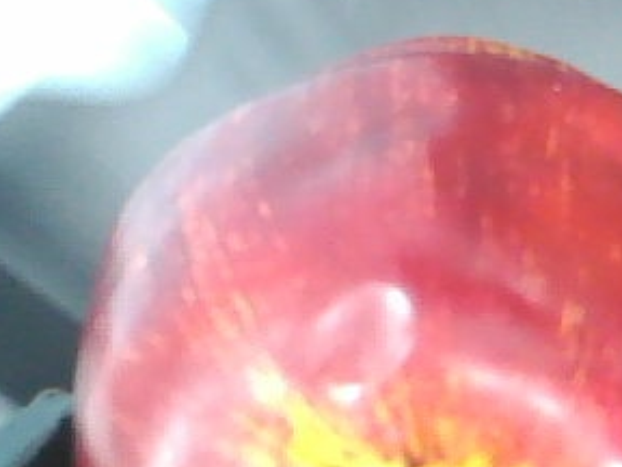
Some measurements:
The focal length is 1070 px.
nearer the camera, the surface at (370, 24) or the surface at (206, 362): The surface at (206, 362).
camera range to the surface at (268, 152): 102 millimeters.
estimated depth of the surface at (359, 427): 86 millimeters.
